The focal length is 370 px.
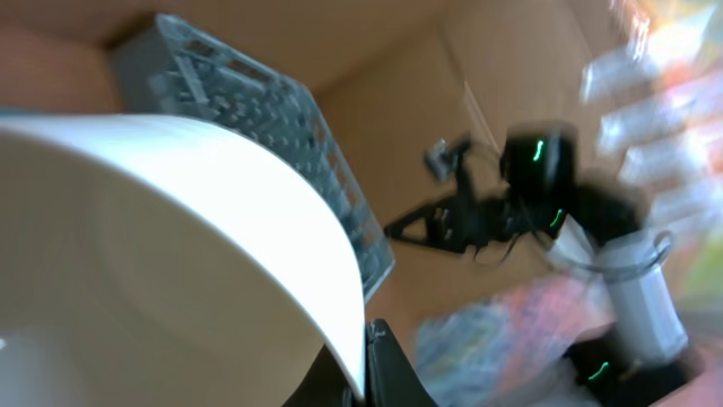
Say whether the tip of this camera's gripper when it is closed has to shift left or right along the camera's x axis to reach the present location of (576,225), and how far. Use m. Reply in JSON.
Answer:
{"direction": "right", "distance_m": 0.247}

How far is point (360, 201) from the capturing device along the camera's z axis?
36.19 inches

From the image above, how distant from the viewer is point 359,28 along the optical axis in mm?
827

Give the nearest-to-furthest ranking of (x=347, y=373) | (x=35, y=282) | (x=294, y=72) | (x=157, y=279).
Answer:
1. (x=347, y=373)
2. (x=35, y=282)
3. (x=157, y=279)
4. (x=294, y=72)

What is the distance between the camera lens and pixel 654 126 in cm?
97.7

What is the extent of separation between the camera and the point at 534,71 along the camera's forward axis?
100.9 cm

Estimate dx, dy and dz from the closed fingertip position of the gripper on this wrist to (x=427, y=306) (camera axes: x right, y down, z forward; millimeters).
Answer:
(206, 289, 1065)

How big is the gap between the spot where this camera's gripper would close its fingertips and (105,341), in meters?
0.077

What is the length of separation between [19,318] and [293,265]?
0.291 ft

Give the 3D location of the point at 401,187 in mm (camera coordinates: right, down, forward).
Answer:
(118, -54, 1117)

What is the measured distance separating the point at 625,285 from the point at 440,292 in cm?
73.8

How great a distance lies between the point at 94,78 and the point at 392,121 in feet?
2.543

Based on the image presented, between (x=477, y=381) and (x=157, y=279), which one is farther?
(x=477, y=381)

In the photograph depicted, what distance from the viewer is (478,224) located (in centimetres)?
40.1

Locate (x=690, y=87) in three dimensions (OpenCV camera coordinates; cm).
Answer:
(86.0, -30.7, 95.3)

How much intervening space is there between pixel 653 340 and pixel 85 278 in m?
0.567

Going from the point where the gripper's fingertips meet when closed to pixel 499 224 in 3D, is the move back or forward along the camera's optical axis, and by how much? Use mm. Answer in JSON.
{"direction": "forward", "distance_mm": 322}

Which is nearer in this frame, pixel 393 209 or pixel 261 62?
pixel 261 62

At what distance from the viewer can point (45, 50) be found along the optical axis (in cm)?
40.6

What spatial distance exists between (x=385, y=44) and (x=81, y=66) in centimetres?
74.3

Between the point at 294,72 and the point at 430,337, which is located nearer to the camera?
the point at 294,72

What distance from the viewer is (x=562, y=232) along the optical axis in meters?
0.435

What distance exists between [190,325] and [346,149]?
3.387 feet

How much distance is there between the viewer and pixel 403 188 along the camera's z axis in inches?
43.95

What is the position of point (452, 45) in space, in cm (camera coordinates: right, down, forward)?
(25.5, -45.1, 103.8)

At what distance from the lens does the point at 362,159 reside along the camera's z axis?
3.695 ft

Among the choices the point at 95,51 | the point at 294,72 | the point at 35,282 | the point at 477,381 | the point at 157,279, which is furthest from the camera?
the point at 477,381
